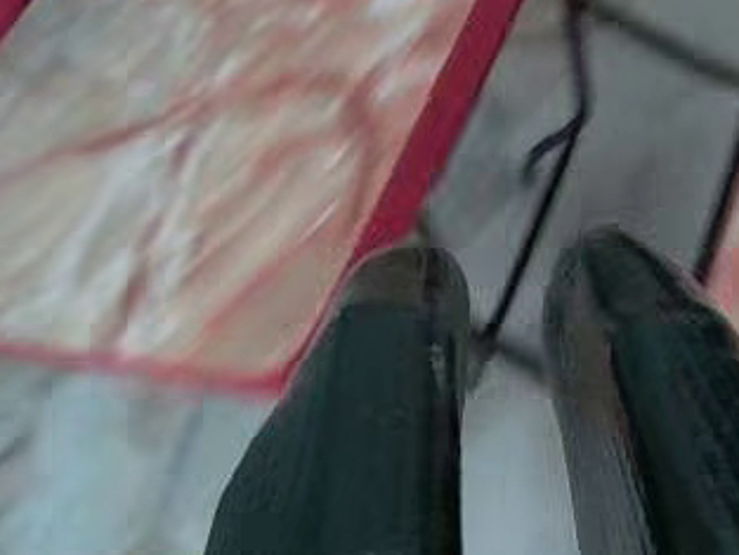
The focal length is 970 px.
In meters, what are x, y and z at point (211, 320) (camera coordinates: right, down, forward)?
(-0.054, 0.014, 0.336)

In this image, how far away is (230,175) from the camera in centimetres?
39.2

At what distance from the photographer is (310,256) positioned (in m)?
0.32

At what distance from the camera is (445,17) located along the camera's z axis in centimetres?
34.8

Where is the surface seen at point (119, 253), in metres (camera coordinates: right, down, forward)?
(-0.107, -0.011, 0.421)

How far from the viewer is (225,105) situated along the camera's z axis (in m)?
0.44

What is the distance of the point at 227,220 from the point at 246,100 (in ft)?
0.27

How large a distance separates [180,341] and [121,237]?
105mm

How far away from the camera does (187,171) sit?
42.3cm

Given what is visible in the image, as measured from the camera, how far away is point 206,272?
357mm

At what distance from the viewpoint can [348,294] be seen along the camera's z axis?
0.08 m

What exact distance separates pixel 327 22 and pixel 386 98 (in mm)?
95

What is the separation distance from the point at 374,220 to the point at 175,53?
0.913 ft

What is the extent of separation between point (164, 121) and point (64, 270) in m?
0.09

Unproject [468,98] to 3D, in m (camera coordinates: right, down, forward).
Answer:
(0.035, -0.064, 0.335)

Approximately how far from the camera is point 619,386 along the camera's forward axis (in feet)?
0.23

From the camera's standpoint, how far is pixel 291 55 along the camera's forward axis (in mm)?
425

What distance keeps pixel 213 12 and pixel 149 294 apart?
0.23 m
